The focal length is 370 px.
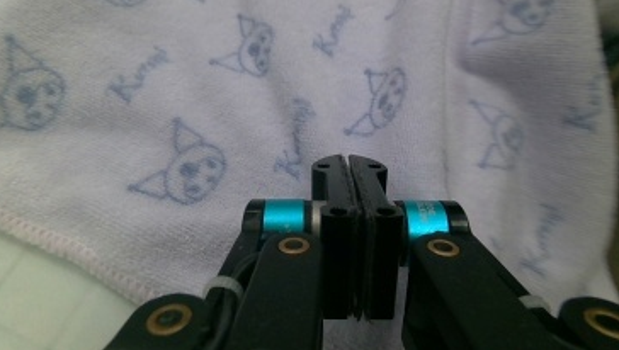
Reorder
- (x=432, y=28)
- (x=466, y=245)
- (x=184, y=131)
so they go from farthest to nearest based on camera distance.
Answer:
(x=432, y=28), (x=184, y=131), (x=466, y=245)

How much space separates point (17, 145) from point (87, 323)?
0.05 meters

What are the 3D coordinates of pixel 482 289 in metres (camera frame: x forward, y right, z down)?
(0.061, 0.028, 0.019)

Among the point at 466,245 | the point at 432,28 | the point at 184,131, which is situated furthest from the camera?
the point at 432,28

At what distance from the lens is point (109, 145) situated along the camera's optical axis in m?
0.11

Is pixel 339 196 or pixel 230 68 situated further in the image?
pixel 230 68

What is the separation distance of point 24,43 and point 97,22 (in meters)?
0.02

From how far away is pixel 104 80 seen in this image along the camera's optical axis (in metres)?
0.12

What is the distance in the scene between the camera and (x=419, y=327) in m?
0.07

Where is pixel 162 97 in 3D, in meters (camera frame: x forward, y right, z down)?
(0.116, -0.046, -0.024)

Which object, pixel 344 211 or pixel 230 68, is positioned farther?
pixel 230 68

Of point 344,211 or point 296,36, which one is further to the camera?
point 296,36

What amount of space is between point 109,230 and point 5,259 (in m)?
0.04

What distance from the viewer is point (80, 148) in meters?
0.10

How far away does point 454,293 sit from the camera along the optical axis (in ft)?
0.20

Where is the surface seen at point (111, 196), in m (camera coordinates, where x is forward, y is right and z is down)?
(0.096, -0.052, 0.006)

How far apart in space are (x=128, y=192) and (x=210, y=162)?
23 millimetres

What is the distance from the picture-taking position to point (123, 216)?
3.68 inches

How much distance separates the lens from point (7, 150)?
0.10 metres

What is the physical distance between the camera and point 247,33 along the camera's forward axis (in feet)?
0.46

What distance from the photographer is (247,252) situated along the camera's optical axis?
0.08 metres

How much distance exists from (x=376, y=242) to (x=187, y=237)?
0.156 feet

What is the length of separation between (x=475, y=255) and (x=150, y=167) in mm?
84
